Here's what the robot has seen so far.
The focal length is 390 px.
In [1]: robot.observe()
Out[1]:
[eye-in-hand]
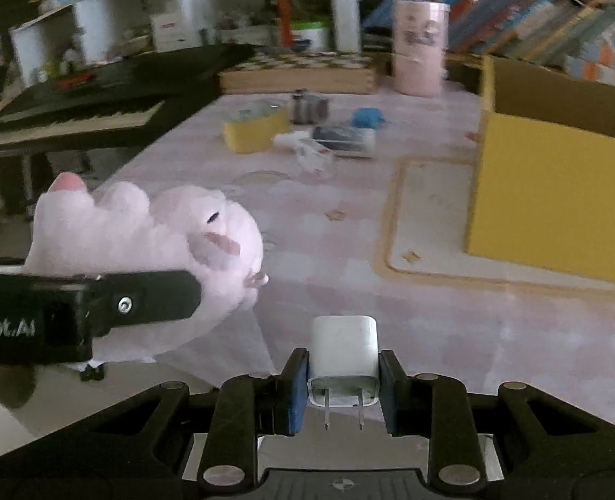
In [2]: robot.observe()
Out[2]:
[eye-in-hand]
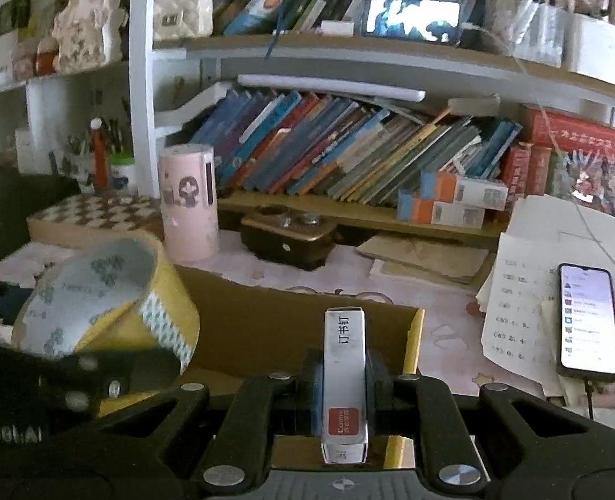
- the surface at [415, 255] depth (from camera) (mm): 597
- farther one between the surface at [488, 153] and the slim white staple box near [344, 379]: surface at [488, 153]
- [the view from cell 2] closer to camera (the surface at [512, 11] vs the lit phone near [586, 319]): lit phone near [586, 319]
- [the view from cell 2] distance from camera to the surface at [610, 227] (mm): 437
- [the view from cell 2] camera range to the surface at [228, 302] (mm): 330
